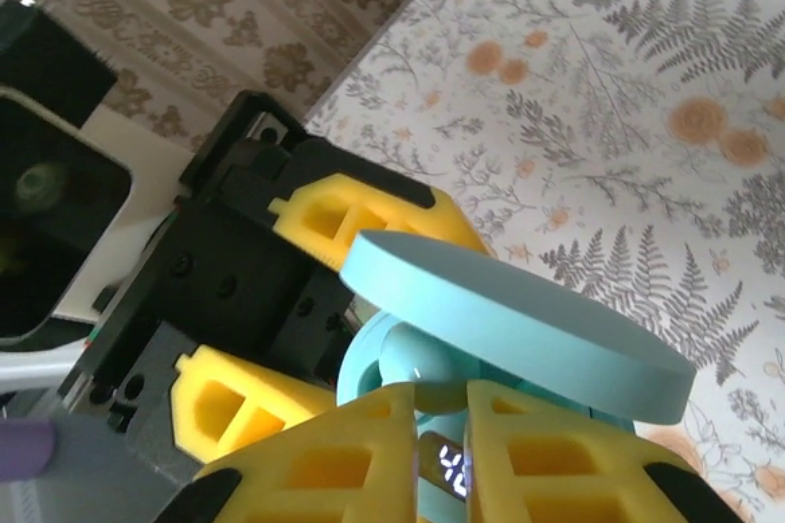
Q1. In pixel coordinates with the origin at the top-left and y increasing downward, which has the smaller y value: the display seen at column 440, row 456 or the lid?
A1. the lid

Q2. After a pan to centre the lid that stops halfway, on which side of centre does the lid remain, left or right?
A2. right

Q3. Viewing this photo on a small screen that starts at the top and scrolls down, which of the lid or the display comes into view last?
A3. the display

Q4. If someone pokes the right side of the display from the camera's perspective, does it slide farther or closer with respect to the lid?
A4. farther

